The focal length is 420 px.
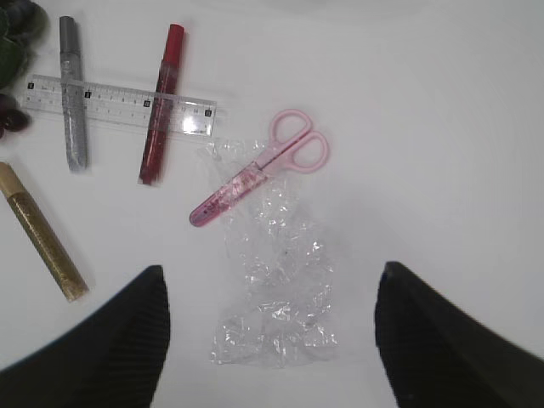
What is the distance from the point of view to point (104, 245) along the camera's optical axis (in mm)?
338

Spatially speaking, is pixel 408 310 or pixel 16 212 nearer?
pixel 408 310

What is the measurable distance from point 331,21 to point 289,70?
5.1 cm

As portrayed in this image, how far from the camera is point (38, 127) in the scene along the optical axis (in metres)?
0.355

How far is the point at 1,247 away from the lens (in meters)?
0.348

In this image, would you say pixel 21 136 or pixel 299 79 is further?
pixel 21 136

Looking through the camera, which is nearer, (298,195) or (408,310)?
(408,310)

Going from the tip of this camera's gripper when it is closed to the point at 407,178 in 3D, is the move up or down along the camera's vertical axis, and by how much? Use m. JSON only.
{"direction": "up", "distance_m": 0.033}

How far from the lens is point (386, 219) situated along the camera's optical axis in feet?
1.027

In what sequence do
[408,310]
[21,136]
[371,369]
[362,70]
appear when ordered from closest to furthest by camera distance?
1. [408,310]
2. [371,369]
3. [362,70]
4. [21,136]

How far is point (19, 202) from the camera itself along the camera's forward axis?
1.106 ft

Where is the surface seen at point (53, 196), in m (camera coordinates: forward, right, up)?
(0.347, -0.182, -0.007)

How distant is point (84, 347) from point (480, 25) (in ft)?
1.125

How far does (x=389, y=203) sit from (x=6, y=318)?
0.320 m

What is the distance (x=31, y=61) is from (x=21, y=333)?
228mm

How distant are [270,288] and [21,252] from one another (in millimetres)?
208

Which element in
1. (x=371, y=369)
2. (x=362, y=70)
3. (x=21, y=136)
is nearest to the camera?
(x=371, y=369)

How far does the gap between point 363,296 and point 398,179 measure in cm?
9.1

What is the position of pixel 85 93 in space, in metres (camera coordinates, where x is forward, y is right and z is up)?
(0.337, -0.151, 0.076)

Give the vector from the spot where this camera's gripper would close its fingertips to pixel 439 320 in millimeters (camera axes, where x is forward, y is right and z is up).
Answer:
(-35, 35, -2)

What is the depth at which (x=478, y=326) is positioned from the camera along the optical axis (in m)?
0.084

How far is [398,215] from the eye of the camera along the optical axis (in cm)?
31.2

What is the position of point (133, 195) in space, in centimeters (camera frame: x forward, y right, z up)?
(33.9, -11.4, -0.6)

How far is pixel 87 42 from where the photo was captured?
0.357 m

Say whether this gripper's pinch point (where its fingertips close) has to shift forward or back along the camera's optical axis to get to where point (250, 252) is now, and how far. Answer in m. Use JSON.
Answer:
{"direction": "forward", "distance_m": 0.201}

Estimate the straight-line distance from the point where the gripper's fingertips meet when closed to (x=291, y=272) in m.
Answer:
0.200

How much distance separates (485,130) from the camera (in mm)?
311
